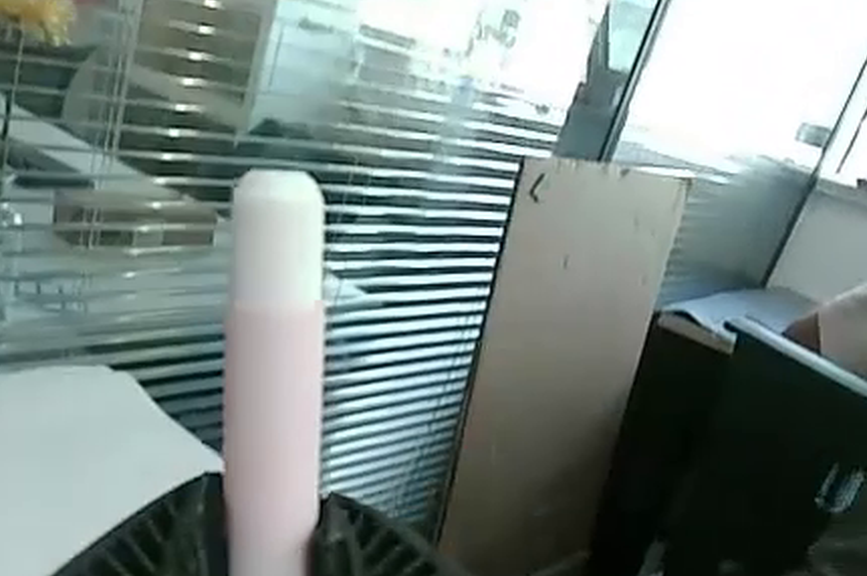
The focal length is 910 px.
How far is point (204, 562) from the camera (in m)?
0.122
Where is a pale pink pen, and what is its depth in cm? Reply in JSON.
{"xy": [279, 208], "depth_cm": 12.3}
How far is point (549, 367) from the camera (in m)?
1.309
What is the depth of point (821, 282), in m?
1.848
